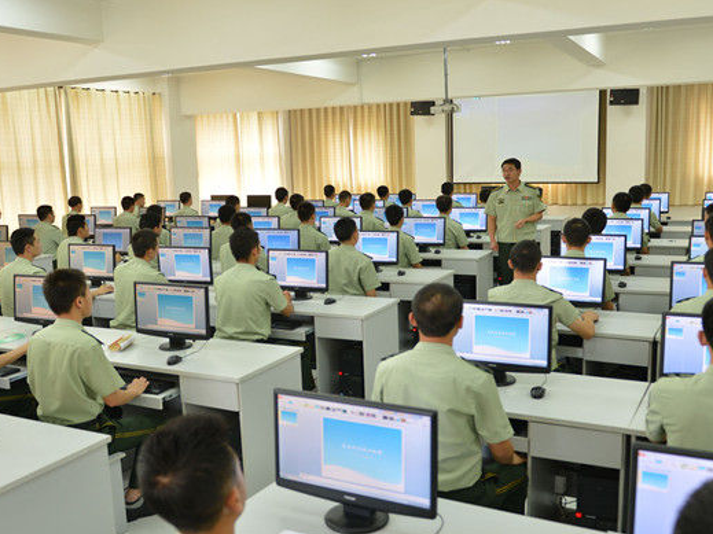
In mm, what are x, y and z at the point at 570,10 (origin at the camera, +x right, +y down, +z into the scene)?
(1575, -1889, 5212)

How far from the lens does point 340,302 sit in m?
5.61

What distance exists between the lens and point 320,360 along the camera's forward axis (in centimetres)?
550

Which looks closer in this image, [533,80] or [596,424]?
[596,424]

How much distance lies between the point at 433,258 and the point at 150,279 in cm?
359

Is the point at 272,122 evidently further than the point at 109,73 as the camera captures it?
Yes

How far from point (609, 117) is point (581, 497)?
1065cm

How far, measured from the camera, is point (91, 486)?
9.34 ft

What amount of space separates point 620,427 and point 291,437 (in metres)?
1.45

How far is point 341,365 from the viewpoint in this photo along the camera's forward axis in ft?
17.8

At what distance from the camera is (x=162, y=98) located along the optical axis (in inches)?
529

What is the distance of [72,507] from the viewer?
276 centimetres

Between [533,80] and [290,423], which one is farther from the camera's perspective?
[533,80]

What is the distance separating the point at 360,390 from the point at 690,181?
10.4 metres

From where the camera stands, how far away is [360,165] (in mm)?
15592

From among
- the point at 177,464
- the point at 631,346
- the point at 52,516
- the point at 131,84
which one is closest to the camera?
the point at 177,464

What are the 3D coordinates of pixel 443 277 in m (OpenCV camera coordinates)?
(0.81, 0.10, 6.66)

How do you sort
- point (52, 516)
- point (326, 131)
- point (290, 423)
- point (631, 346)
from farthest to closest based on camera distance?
point (326, 131), point (631, 346), point (52, 516), point (290, 423)

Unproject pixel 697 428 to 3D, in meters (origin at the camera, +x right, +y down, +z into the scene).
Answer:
(1.10, 0.53, 2.31)

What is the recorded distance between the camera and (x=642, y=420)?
9.76ft

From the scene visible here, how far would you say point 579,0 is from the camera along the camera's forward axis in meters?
5.18

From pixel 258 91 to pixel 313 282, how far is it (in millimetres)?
8170

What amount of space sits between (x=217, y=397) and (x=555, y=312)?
74.7 inches
